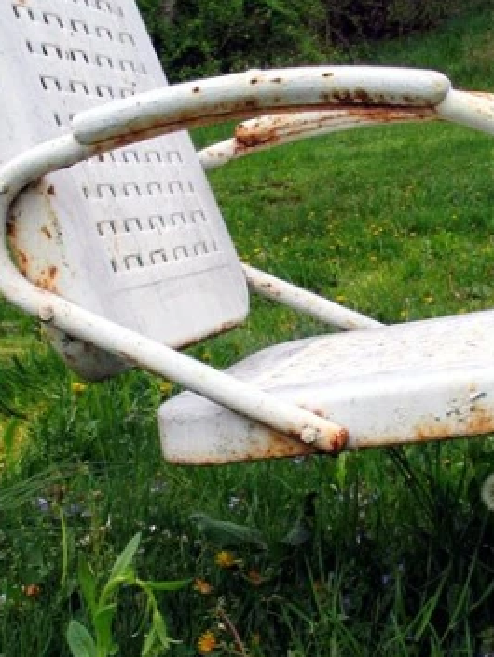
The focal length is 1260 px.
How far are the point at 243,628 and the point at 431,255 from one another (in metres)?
3.57

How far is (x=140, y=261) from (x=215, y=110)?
0.52m

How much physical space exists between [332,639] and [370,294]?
9.00 feet

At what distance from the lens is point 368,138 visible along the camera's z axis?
10327 mm

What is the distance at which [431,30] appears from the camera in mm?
17517

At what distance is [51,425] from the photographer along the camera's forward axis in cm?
264

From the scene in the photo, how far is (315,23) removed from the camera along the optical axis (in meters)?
16.7

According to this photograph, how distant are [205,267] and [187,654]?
642 mm

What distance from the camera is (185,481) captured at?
2.26 meters

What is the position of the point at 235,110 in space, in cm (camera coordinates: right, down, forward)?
(-1, -22, 130)

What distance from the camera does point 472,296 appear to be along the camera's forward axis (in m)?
4.23

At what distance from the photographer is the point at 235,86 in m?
1.28

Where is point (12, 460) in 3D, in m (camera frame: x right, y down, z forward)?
(-0.47, 0.27, 2.58)

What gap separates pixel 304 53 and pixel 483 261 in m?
11.3

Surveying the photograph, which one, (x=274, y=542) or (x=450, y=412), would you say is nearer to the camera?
(x=450, y=412)

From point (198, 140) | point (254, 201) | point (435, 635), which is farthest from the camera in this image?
point (198, 140)

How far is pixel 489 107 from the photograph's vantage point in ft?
4.07

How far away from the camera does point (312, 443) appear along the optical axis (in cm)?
130

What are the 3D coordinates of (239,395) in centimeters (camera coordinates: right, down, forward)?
(-1, 7, 135)

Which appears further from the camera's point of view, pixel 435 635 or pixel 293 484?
pixel 293 484

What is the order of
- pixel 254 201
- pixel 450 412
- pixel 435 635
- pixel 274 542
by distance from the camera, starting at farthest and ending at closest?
pixel 254 201, pixel 274 542, pixel 435 635, pixel 450 412

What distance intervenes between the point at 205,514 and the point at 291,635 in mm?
392

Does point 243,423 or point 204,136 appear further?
point 204,136
